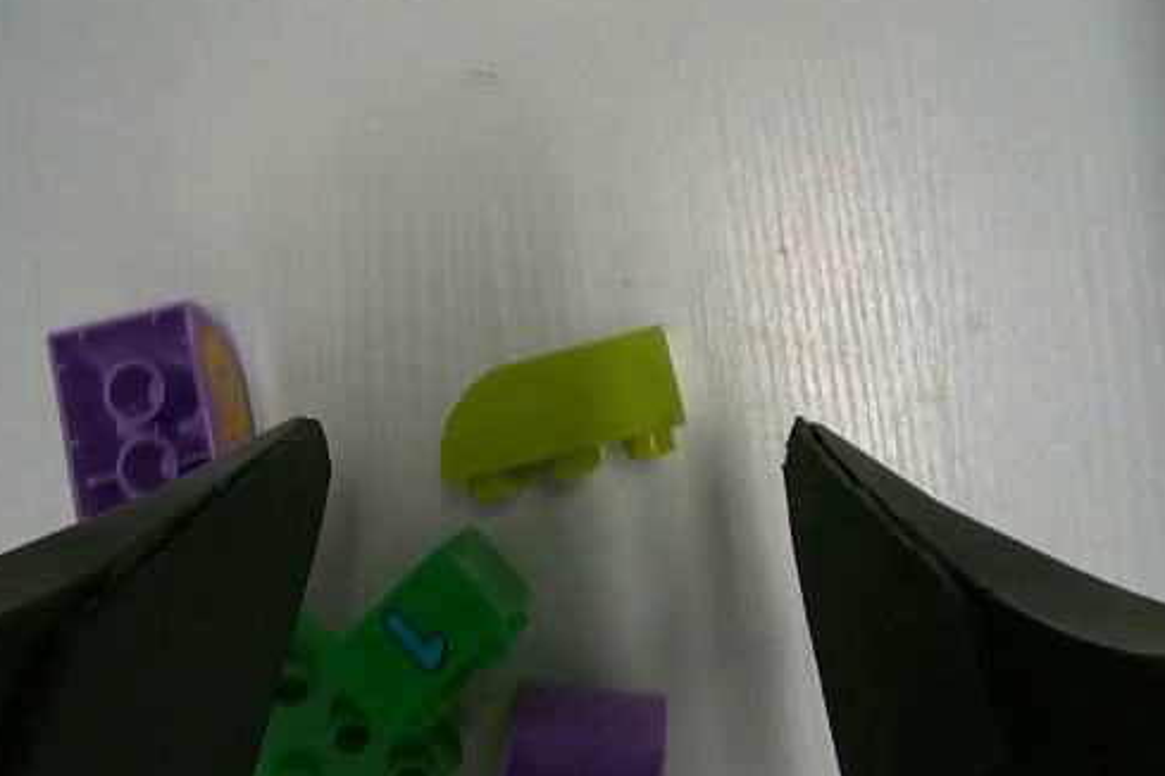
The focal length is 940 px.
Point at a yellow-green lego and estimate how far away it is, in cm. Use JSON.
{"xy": [541, 410], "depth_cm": 17.5}
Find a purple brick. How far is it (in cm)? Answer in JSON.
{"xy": [584, 755], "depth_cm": 18.0}
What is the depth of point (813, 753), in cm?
19.6
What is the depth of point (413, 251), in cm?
21.0
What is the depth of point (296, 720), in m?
0.181
